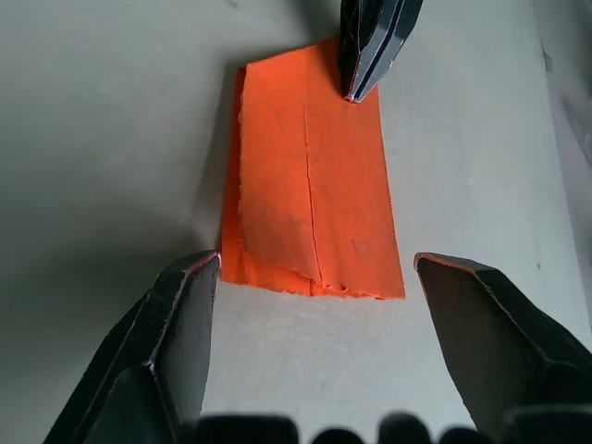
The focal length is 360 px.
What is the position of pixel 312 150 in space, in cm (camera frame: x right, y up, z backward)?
(0.6, 2.5, -13.3)

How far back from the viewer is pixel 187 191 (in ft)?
0.347

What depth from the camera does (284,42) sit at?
148 millimetres

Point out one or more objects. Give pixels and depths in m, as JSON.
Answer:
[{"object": "paper", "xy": [314, 185], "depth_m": 0.128}]

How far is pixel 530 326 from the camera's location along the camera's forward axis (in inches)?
2.49

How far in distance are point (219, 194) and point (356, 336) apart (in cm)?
7.1

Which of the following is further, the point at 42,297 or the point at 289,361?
the point at 289,361

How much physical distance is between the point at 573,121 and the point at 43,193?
41.7 cm

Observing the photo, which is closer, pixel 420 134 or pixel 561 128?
pixel 420 134

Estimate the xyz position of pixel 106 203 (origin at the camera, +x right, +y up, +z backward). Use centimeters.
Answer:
(-4.8, 0.4, -9.2)

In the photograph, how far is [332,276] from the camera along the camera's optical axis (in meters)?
0.121

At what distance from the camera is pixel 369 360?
0.133m

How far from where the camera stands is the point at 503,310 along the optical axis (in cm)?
6.6

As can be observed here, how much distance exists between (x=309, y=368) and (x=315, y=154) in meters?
0.074

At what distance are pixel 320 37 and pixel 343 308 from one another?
0.117m

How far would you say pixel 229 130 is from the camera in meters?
0.120

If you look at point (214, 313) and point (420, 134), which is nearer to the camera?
point (214, 313)

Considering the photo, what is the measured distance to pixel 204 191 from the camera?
0.109 m
